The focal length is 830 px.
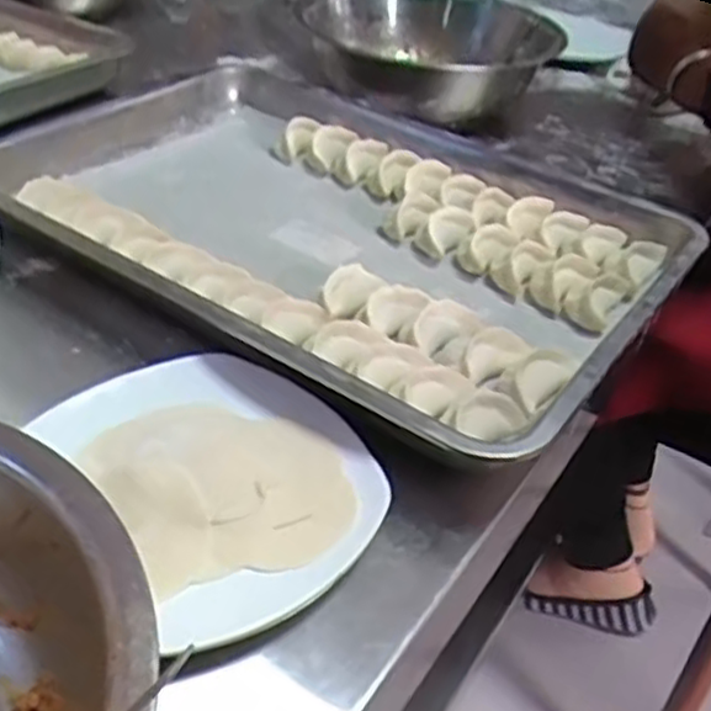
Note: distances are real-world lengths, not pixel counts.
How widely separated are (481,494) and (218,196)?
1.223 feet

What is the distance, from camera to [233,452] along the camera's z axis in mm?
435

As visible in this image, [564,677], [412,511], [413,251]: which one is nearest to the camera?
[412,511]

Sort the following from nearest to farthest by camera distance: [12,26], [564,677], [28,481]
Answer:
[28,481]
[12,26]
[564,677]

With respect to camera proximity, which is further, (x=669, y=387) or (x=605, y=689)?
(x=605, y=689)

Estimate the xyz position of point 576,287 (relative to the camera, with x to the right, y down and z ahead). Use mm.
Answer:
(163, -50, 612)

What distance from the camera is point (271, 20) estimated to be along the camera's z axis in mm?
1149

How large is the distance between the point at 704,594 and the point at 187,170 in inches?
38.41

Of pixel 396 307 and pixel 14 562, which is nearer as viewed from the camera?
pixel 14 562

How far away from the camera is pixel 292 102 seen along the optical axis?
0.799m

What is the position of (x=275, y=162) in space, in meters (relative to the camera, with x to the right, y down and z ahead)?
(-0.074, -0.180, 0.766)

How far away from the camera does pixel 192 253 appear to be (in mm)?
581

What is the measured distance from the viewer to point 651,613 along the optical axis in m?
1.099

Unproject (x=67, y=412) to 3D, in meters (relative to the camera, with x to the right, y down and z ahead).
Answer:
(-0.163, 0.032, 0.465)

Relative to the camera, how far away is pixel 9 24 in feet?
3.174

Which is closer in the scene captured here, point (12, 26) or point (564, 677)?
point (12, 26)

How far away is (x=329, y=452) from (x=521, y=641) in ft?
2.811

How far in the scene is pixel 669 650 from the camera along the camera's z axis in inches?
47.04

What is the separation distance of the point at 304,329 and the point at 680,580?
0.901m

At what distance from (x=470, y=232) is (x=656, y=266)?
14.6cm

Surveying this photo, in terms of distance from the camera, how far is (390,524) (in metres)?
0.432

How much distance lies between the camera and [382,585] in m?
0.403

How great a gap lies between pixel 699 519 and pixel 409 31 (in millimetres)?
820
